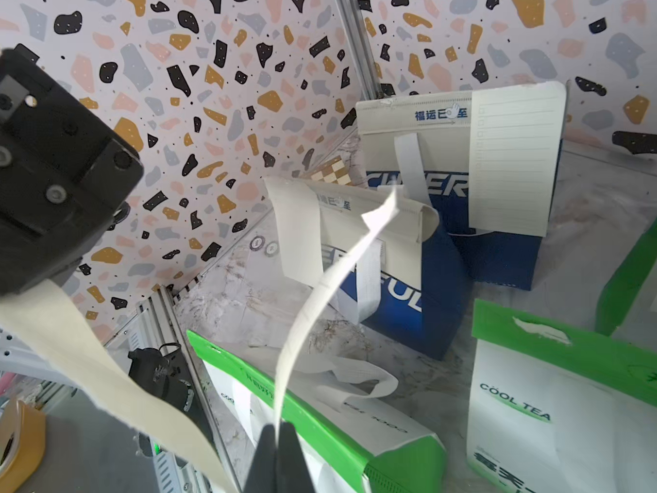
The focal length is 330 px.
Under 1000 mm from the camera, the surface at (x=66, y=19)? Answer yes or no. yes
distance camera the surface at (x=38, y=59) Roughly 48.1 cm from the viewpoint.
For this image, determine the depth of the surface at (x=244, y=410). It's about 28.3 cm away.
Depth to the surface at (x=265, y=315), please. It's roughly 61.6 cm from the lens.
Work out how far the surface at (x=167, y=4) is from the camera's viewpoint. The camera is 56.0 cm from the surface at (x=167, y=4).
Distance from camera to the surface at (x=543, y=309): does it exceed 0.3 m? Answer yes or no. yes
